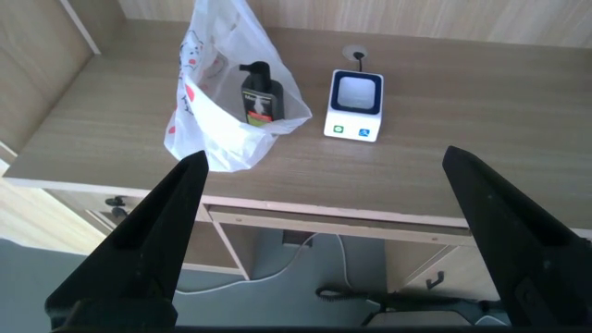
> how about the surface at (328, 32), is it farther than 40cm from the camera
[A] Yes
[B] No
[A]
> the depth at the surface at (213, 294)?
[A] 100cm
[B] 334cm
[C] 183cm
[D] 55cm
[A]
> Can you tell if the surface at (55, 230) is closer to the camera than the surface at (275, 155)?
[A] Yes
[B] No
[B]
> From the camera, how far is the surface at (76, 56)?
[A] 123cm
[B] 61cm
[B]
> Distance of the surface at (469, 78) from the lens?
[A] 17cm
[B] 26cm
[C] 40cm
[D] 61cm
[D]
